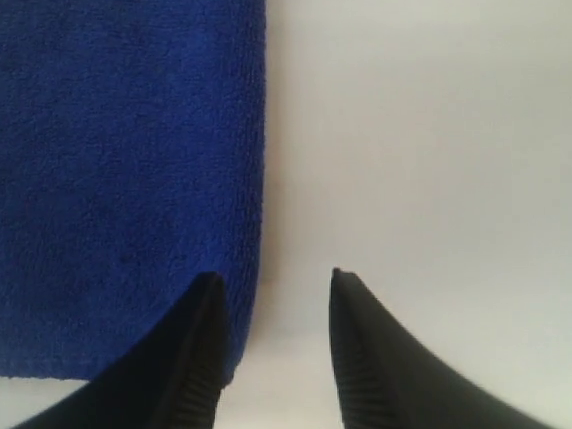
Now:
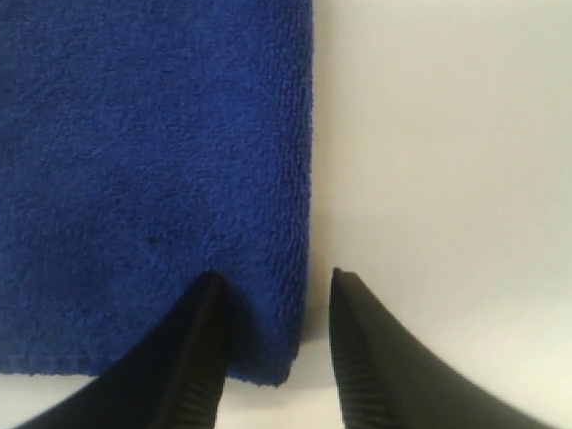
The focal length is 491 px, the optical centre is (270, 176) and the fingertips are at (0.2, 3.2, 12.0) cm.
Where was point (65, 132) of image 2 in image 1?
[51, 165]
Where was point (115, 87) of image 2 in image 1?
[96, 128]
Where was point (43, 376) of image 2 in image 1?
[21, 378]
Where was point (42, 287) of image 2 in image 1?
[25, 299]
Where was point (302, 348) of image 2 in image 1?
[245, 354]
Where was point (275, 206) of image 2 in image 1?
[230, 230]
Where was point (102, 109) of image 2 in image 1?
[83, 146]
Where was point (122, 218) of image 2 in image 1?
[98, 240]
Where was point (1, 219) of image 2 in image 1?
out of view
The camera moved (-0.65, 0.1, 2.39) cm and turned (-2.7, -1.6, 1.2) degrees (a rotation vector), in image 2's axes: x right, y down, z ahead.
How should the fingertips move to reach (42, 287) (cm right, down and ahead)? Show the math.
Match in image 1: (25, 299)
Lens distortion: small
With the camera's turn undone = (25, 299) rotated by (2.7, 1.6, -1.2) degrees = (47, 278)
Shift in y = 278 - 287 = -9 px, too small to triangulate
Depth by eye: about 12.0 cm
Right of the camera = (x - centre x) * depth / focal length = (42 - 270) * 12.0 / 491 = -5.6 cm
Down from the camera = (y - centre y) * depth / focal length = (287 - 176) * 12.0 / 491 = 2.7 cm
Offset = (right, down, depth) - fingertips = (-5.6, 2.7, 12.0) - (0.2, 3.2, 12.0) = (-5.8, -0.5, 0.0) cm
Would the fingertips close on that exact spot? no
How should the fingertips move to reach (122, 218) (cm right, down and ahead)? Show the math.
Match in image 1: (98, 240)
Lens distortion: small
With the camera's turn undone = (98, 240) rotated by (2.7, 1.6, -1.2) degrees = (115, 220)
Shift in x = 115 - 122 = -7 px, too small to triangulate
Depth by eye: about 12.3 cm
Right of the camera = (x - centre x) * depth / focal length = (122 - 270) * 12.3 / 491 = -3.7 cm
Down from the camera = (y - centre y) * depth / focal length = (218 - 176) * 12.3 / 491 = 1.1 cm
Offset = (right, down, depth) - fingertips = (-3.7, 1.1, 12.3) - (0.2, 3.2, 12.0) = (-3.9, -2.1, 0.3) cm
Would the fingertips close on that exact spot? no
